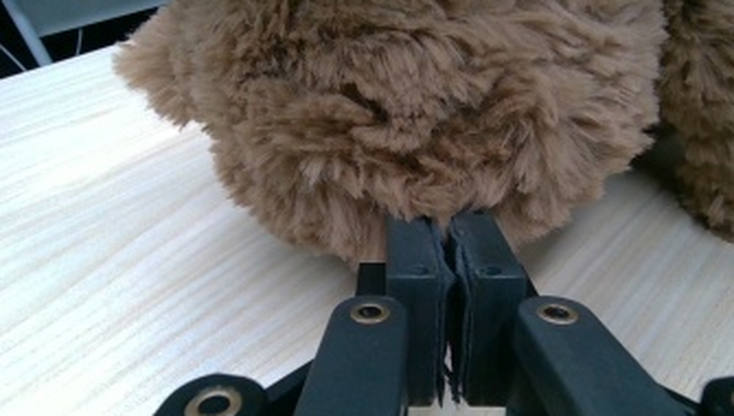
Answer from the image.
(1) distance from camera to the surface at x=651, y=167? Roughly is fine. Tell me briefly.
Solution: The surface at x=651, y=167 sits about 203 millimeters away.
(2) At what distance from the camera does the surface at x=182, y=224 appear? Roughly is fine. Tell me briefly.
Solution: The surface at x=182, y=224 sits about 203 millimeters away.
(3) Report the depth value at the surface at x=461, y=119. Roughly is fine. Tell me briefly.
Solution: The depth is 113 millimeters.
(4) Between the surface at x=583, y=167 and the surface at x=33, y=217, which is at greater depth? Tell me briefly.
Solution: The surface at x=33, y=217 is the farther one.
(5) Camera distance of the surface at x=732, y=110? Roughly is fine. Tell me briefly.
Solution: Estimated at 136 millimeters.
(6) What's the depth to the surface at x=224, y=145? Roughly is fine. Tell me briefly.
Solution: 113 millimeters, roughly.
